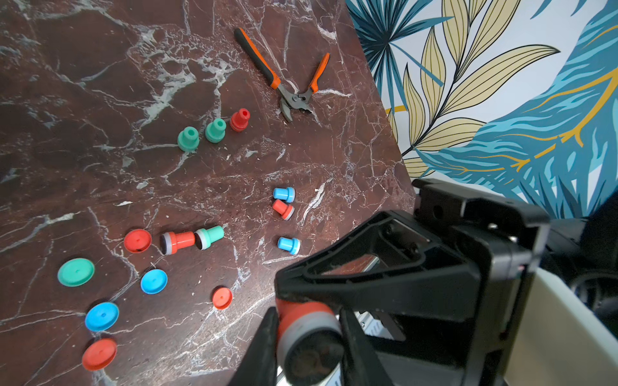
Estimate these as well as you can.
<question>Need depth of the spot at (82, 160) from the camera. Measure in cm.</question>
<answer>about 25.1cm</answer>
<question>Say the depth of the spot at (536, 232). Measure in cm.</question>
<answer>about 9.0cm</answer>
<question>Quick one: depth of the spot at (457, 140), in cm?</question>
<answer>about 59.8cm</answer>
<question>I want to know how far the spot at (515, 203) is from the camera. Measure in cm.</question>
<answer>about 9.5cm</answer>
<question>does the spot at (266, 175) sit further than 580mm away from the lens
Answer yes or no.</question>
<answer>no</answer>
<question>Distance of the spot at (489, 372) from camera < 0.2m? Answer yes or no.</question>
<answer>yes</answer>
